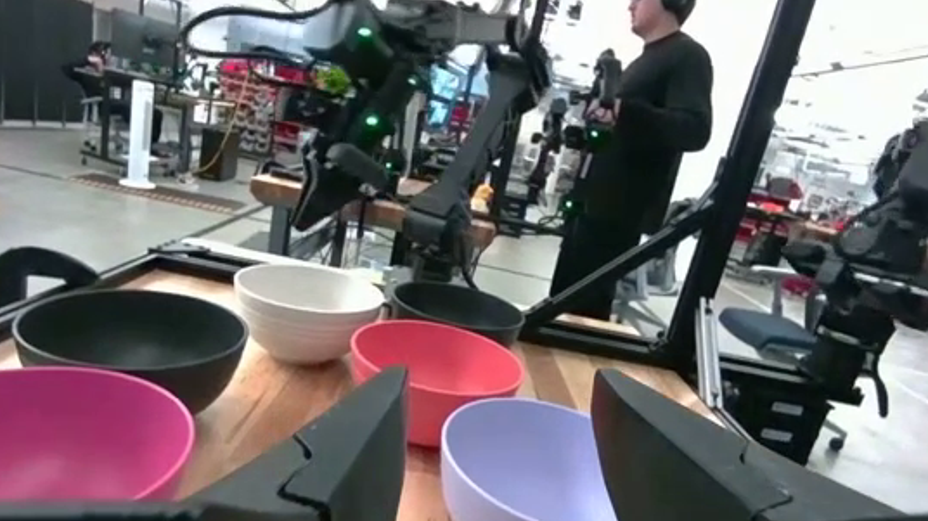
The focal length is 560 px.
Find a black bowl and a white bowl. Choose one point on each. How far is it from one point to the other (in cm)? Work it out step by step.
Black bowl: pixel (161, 336), depth ≈ 47.6 cm
White bowl: pixel (341, 291), depth ≈ 64.8 cm
Gap across the image ≈ 12.5 cm
Depth gap = 64.8 - 47.6 = 17.2 cm
Total distance = √(gap across the image² + depth gap²) = √(12.5² + 17.2²) = 21.3 cm
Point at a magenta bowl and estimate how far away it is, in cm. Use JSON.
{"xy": [33, 433], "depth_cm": 30.6}
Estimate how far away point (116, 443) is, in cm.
32.5
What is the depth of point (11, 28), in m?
4.194
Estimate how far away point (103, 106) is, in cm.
474.3
